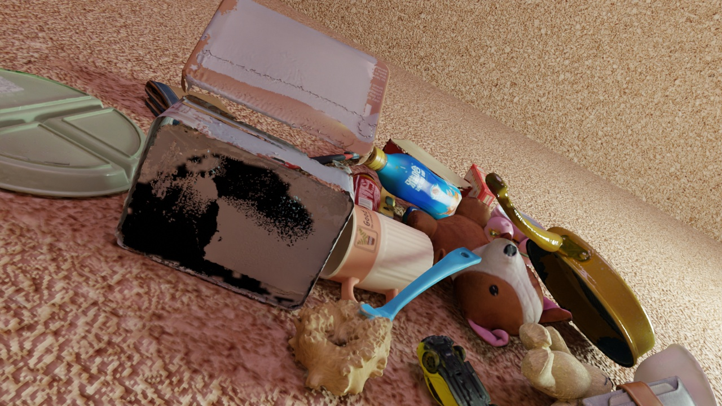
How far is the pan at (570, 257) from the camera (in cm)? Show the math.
Opposite edges: (489, 173), (645, 353)
Physical size: about 29.0 cm
Apparent size = sqrt((645 - 489)^2 + (353 - 173)^2) = 238 px
Focal length: about 520 px
Depth = focal length * physical size / apparent size = 520 * 29.0 / 238 = 63.4 cm
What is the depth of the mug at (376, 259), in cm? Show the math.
Opposite edges: (346, 223), (431, 267)
Physical size: about 10.0 cm
Apparent size = sqrt((431 - 346)^2 + (267 - 223)^2) = 96 px
Depth = focal length * physical size / apparent size = 520 * 10.0 / 96 = 54.2 cm
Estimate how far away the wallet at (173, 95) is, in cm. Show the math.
Opposite edges: (147, 98), (237, 120)
Physical size: about 13.2 cm
Apparent size = sqrt((237 - 147)^2 + (120 - 98)^2) = 93 px
Depth = focal length * physical size / apparent size = 520 * 13.2 / 93 = 73.8 cm
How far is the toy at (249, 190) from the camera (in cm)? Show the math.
Opposite edges: (211, 155), (312, 222)
Physical size: about 13.7 cm
Apparent size = sqrt((312 - 211)^2 + (222 - 155)^2) = 121 px
Depth = focal length * physical size / apparent size = 520 * 13.7 / 121 = 58.9 cm
